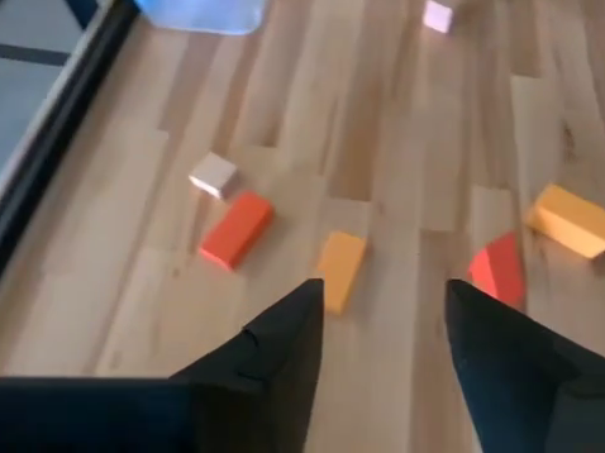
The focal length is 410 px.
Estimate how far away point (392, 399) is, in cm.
28.9
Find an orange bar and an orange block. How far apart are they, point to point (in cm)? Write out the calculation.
Orange bar: at (343, 248), depth ~ 32.1 cm
Orange block: at (230, 238), depth ~ 32.1 cm
Offset in the image plane ~ 8.9 cm
Depth offset = 32.1 - 32.1 = 0.0 cm
Total distance = sqrt(offset in the image plane**2 + depth offset**2) = sqrt(8.9**2 + 0.0**2) = 8.9 cm
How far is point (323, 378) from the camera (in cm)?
29.3
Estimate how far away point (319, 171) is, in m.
0.369
